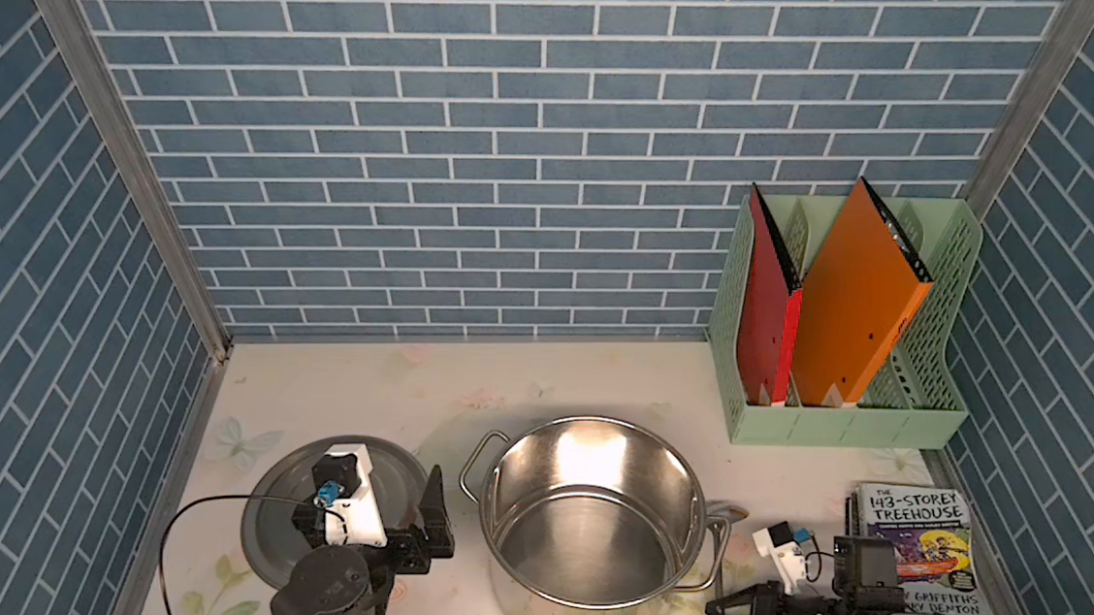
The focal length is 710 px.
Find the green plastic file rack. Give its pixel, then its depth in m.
(914, 397), 1.152 m
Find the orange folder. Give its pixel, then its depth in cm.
(849, 296), 103.9 cm
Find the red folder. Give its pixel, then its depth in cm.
(774, 278), 88.8 cm
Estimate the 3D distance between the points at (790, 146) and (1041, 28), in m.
0.308
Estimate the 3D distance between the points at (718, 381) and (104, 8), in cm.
97.8
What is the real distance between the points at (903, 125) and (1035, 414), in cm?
42.3
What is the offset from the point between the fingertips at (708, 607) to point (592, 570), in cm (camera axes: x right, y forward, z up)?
-13.2, 16.6, 0.7
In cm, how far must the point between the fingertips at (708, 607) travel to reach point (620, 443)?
24.8
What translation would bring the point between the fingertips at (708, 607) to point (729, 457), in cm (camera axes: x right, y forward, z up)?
7.7, 18.2, 17.4
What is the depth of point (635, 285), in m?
1.177
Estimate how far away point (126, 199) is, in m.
1.002
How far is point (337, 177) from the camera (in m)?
1.022
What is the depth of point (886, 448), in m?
1.094
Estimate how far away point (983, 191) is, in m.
1.016
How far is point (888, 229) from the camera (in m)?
0.941
